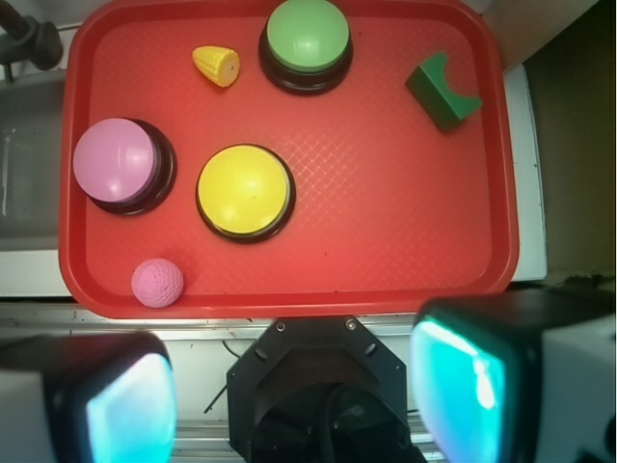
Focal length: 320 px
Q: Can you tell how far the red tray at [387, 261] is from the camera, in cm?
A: 29.4 centimeters.
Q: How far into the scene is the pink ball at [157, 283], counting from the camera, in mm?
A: 249 millimeters.
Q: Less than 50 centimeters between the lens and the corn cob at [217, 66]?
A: Yes.
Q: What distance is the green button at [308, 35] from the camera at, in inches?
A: 10.4 inches.
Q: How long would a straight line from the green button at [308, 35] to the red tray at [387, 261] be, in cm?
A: 21.0 centimeters.
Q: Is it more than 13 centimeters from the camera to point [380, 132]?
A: Yes.
